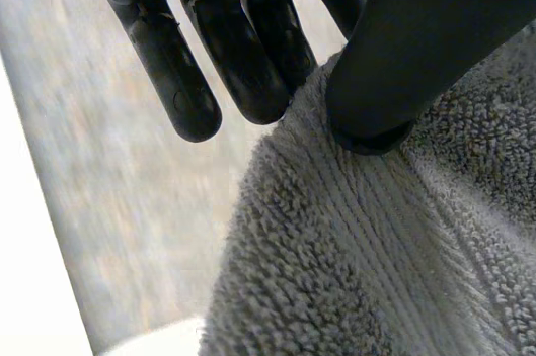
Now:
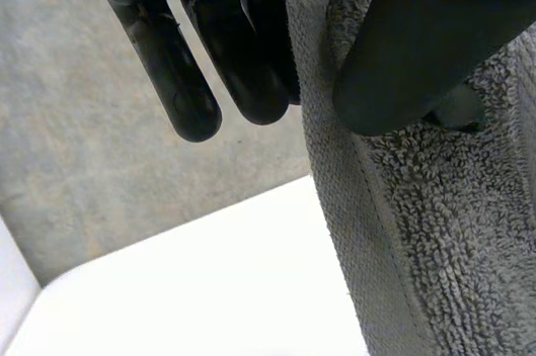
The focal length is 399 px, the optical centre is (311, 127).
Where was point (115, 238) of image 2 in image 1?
[164, 317]
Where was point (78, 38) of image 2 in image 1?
[153, 136]
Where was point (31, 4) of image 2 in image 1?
[120, 108]
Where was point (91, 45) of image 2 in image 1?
[163, 141]
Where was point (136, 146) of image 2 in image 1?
[191, 231]
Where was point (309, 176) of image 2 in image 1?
hidden
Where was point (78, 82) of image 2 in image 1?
[149, 173]
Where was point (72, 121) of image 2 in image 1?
[140, 207]
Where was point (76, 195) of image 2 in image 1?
[135, 274]
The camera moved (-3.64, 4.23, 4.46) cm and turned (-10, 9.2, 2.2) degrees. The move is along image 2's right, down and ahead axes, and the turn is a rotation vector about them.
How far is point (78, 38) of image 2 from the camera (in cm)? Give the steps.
Same point in image 1: (153, 136)
Lens distortion: small
Corrected for the turn = (153, 136) rotated by (10, -9.2, -2.2) degrees = (70, 72)
Shift in y = 72 - 38 = 34 px
Pixels from centre = 72 - 127 = -55 px
Depth = (focal length × move down - pixels from centre × move ahead) / shift = (399 × 4.23 - (-55) × 4.46) / 34 = (1687.77 - (-245.3)) / 34 = 1933.07 / 34 = 56.9 cm
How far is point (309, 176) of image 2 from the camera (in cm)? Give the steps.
Same point in image 1: hidden, so can't triangulate
Depth ≈ 70.9 cm
